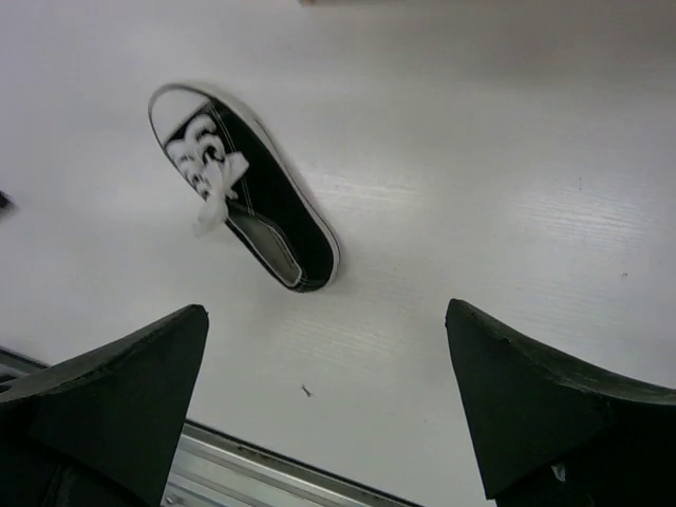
<question>How far should the hand move laterally to line up with the black shoe located at 212,137?</question>
<answer>0.110 m left</answer>
<question>What's the remaining forward stroke to the black shoe located at 212,137?</question>
<answer>0.248 m</answer>
